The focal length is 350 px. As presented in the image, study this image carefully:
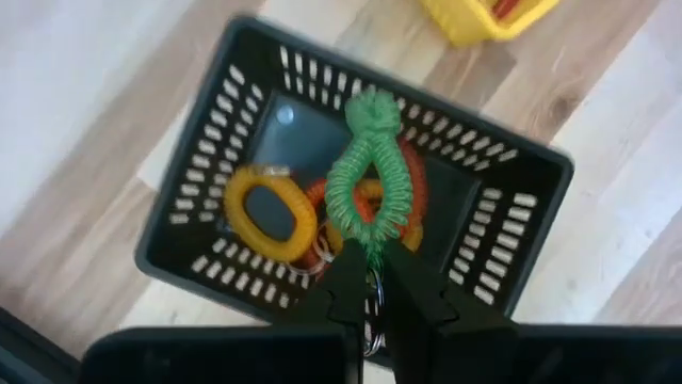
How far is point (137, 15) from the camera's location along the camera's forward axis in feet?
0.622

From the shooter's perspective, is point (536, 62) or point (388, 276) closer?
point (388, 276)

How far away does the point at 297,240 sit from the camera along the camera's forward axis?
0.580ft

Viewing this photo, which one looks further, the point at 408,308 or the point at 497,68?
the point at 497,68

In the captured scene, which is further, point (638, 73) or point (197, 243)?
point (638, 73)

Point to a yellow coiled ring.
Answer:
(266, 211)

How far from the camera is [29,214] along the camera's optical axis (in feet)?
0.631

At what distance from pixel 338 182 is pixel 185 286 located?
78 millimetres

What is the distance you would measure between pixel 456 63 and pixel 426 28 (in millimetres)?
26

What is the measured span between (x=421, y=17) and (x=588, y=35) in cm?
9.9

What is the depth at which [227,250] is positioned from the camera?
7.00 inches

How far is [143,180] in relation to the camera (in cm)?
19.3

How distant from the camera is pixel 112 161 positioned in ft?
0.632

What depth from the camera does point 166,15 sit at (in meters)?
0.190

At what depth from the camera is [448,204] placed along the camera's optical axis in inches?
7.81

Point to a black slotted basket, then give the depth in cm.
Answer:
(227, 112), 15.7 cm

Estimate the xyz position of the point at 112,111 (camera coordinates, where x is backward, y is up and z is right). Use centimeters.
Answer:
(-19.1, 4.7, -12.9)

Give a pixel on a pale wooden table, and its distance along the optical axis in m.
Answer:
[64, 117], 0.191 m

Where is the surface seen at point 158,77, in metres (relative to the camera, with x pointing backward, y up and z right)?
(-0.191, 0.066, -0.103)

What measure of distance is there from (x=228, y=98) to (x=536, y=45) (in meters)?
0.175
